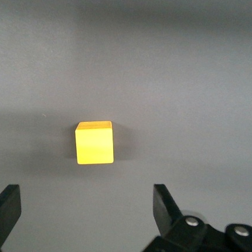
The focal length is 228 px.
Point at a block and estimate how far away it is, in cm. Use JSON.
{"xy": [94, 142], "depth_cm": 31.0}
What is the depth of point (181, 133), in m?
0.36
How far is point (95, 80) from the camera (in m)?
0.35
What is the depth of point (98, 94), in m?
0.35
